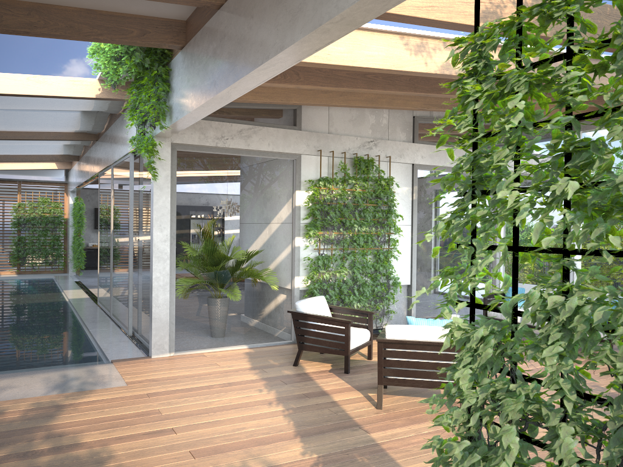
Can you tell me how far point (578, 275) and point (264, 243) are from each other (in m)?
5.86

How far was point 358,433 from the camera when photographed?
4.24 metres

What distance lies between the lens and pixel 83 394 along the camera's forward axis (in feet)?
16.8

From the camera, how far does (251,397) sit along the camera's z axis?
510cm

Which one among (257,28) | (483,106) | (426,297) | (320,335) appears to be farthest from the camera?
(426,297)

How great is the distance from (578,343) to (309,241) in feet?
19.0

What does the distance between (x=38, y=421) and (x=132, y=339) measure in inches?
131

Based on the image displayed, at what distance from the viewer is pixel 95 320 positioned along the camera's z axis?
9.30 m

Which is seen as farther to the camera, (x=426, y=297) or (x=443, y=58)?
(x=426, y=297)

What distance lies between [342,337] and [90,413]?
2.67 m

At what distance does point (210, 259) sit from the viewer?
6.99m

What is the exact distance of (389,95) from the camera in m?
7.62

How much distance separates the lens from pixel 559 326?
1.65 metres

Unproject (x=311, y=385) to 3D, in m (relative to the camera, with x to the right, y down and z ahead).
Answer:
(0.00, 1.56, 5.54)

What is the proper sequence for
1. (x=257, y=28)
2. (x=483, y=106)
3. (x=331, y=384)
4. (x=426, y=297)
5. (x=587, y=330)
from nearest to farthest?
(x=587, y=330) < (x=483, y=106) < (x=257, y=28) < (x=331, y=384) < (x=426, y=297)

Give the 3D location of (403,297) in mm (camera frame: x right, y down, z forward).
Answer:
(1461, 1017, 8551)

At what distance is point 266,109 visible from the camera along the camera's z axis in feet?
24.1

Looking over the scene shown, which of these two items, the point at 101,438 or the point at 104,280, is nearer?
the point at 101,438

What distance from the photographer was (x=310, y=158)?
765cm

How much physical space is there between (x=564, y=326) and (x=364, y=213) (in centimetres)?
629

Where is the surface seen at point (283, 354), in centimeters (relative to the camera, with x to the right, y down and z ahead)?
(-36, 154, 689)

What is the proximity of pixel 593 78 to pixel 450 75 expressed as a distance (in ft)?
14.8

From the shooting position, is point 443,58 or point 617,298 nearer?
point 617,298
